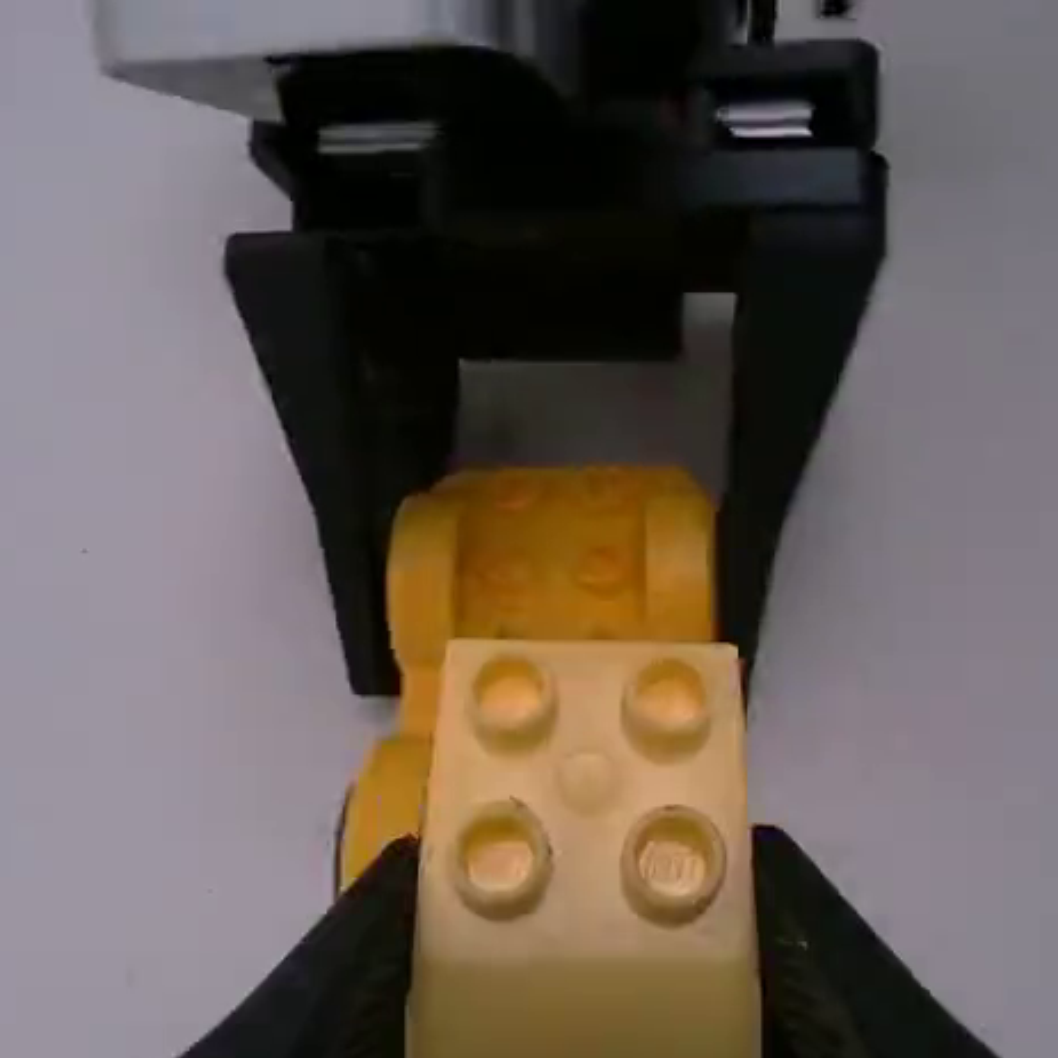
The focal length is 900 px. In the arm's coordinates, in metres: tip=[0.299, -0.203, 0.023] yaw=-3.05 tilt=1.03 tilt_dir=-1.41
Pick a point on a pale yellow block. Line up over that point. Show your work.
Pale yellow block: pixel (586, 986)
Spot straight below the gripper: (588, 881)
Gap right in the picture ≈ 0.001 m
Gap up in the picture ≈ -0.011 m
Picture right, in the arm's axes = (cos(yaw), sin(yaw)) = (cos(-3.05), sin(-3.05)) = (-0.996, -0.091)
Picture up, in the arm's axes = (-sin(yaw), cos(yaw)) = (0.091, -0.996)
Move = gap right × picture right + gap up × picture up = 0.001 × (-0.996, -0.091) + (-0.011) × (0.091, -0.996) = (-0.002, 0.011) m
New position = tip + move = (0.299, -0.203) + (-0.002, 0.011) = (0.297, -0.192) m
Length of the move = √((-0.002)² + 0.011²) = 0.011 m
Lined up before moving (within 0.02 m)? 0.011 < 0.02, so yes
